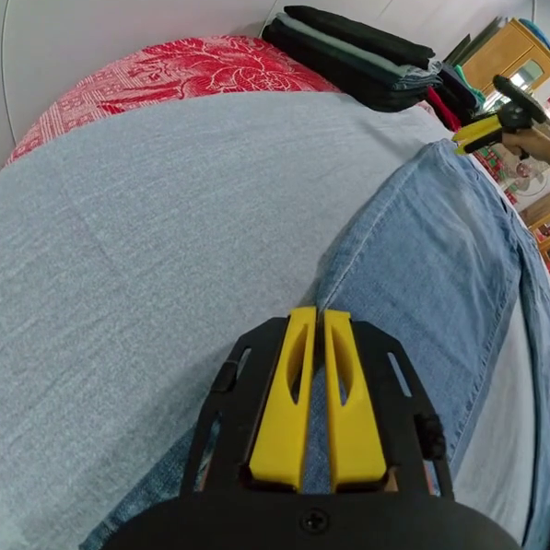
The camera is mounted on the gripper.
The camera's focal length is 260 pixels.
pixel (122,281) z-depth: 13.4 centimeters
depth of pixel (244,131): 23.9 centimeters
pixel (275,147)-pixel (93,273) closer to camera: pixel (93,273)
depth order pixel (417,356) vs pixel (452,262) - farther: pixel (452,262)
